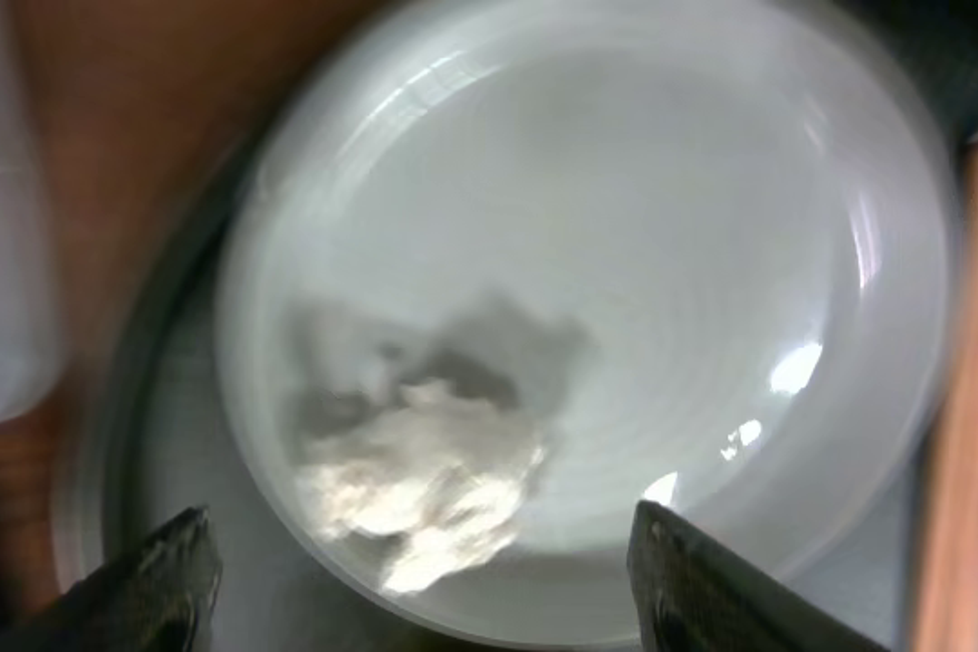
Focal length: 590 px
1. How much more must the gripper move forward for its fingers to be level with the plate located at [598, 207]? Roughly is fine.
The approach-axis offset between the TCP and the plate located at [598, 207] is 10 cm.
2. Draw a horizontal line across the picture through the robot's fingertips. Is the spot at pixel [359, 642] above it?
No.
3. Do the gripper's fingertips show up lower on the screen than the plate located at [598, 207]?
Yes.
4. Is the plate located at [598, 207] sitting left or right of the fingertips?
The plate located at [598, 207] is positioned to the gripper's right.
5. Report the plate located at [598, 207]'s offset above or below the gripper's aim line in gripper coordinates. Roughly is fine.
For the arm to point straight at the plate located at [598, 207], its up/down shift in the gripper's frame is 3 cm up.
